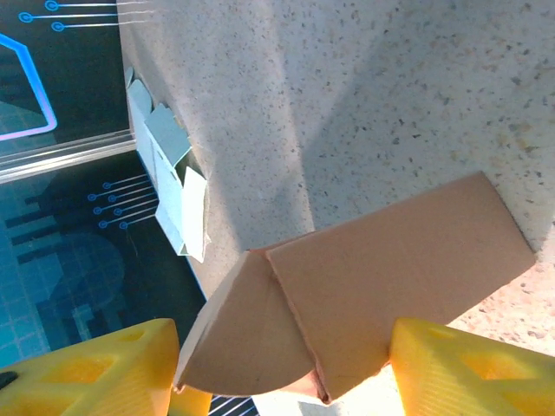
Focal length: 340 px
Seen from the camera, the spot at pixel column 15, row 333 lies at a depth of 63.6 cm.
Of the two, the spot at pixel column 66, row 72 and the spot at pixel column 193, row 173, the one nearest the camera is the spot at pixel column 193, row 173.
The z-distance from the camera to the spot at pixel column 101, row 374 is 6.4 cm.
